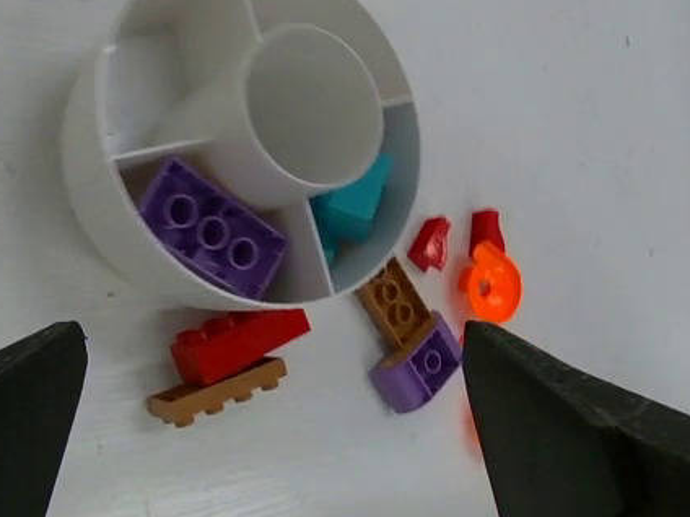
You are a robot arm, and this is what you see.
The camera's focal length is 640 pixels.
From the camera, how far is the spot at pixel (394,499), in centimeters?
About 38.7 cm
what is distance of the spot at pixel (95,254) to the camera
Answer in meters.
About 0.296 m
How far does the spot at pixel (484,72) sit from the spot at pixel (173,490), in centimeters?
About 35.2 cm
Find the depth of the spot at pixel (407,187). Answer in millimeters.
About 296 mm
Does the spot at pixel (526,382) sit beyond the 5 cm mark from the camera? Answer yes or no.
Yes
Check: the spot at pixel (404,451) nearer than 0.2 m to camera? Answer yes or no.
No
